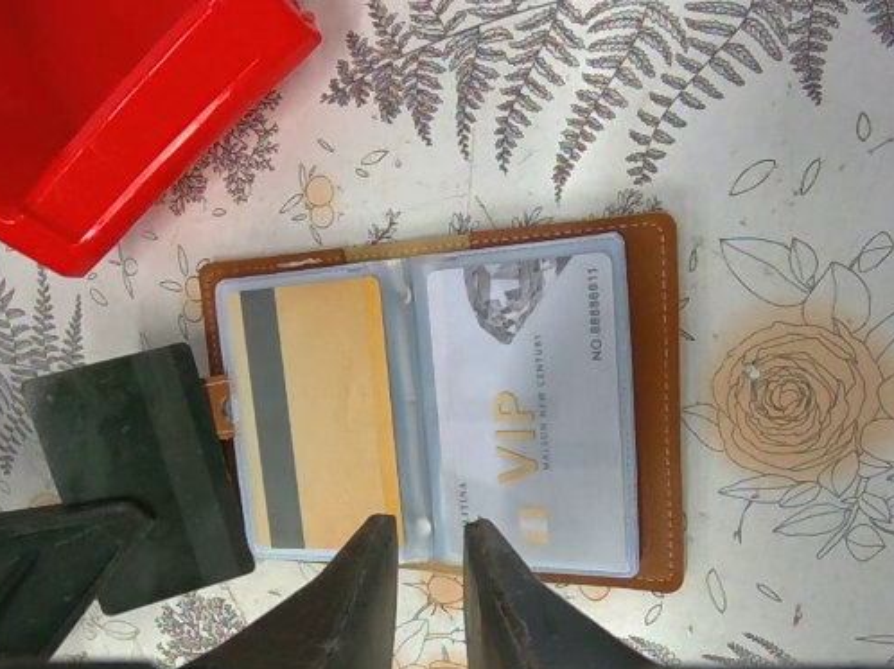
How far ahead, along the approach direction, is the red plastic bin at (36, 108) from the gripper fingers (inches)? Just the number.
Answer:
7.2
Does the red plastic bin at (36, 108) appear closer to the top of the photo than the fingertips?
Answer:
yes
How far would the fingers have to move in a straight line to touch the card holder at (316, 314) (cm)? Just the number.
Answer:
11.2
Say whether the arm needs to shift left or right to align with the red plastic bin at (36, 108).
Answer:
left
